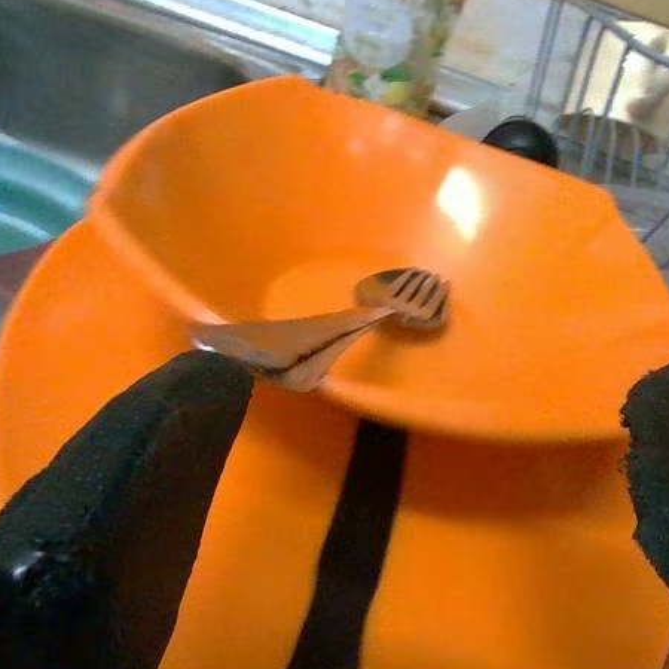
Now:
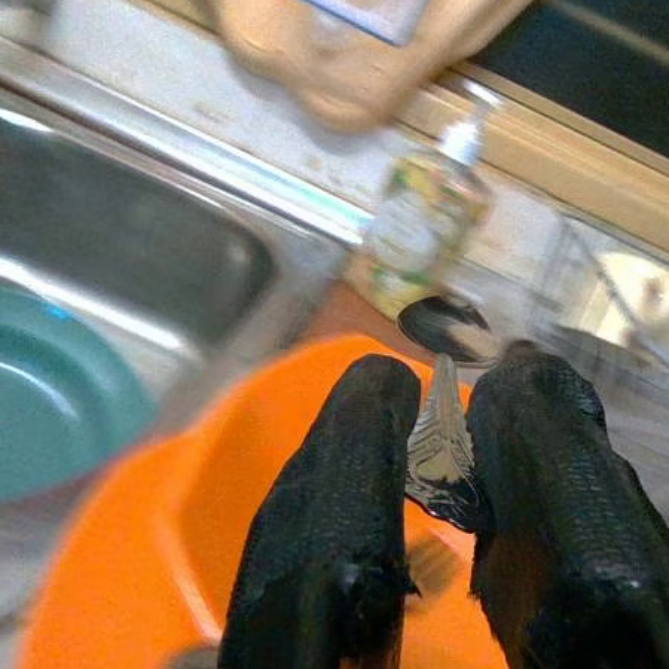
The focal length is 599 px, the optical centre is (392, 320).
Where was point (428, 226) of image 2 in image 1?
[404, 11]
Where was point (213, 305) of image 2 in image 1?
hidden
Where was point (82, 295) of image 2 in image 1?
[60, 156]
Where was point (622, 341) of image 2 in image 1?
[626, 114]
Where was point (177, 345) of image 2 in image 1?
hidden
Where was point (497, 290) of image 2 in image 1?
[490, 97]
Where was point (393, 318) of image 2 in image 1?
hidden
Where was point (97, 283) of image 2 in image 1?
[73, 142]
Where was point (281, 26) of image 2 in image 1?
out of view
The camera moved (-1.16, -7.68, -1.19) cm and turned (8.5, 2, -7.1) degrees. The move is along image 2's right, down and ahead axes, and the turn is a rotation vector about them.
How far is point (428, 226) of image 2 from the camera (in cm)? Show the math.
Same point in image 1: (404, 11)
Lens distortion: small
Without the rotation = (404, 11) rotated by (-8.5, -2, 7.1) degrees = (413, 119)
Disparity in y = 119 − 226 = -107 px
Pixels from centre = 119 − 320 = -201 px
Depth = (focal length × move down − pixels from centre × move ahead) ÷ disparity = (599 × (-7.68) − (-201) × (-1.19)) ÷ (-107) = (-4600.32 − 239.19) ÷ (-107) = -4839.51 ÷ (-107) = 45.2 cm
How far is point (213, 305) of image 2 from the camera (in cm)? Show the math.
Same point in image 1: hidden, so can't triangulate
Estimated depth ≈ 50.8 cm
